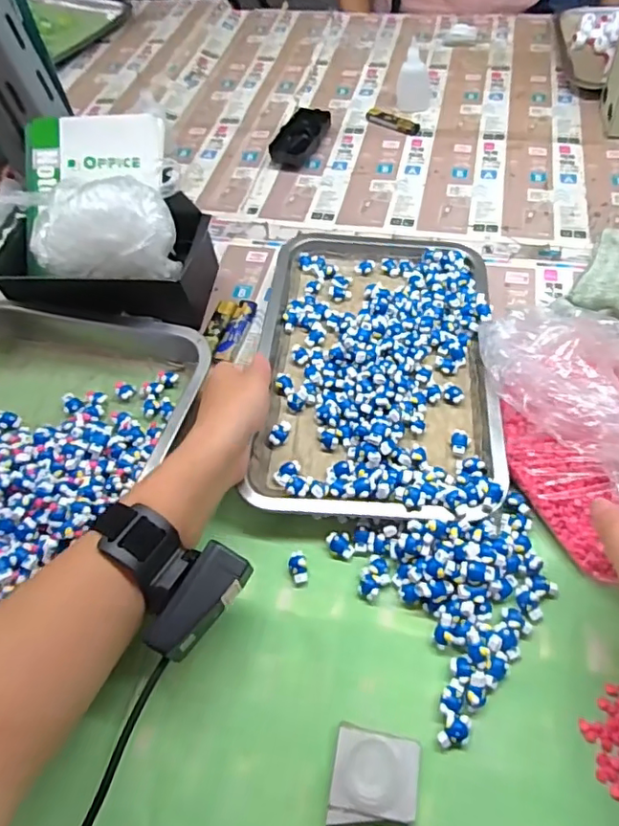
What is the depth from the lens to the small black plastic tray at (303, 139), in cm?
72.8
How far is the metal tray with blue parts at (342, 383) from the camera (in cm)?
49.6
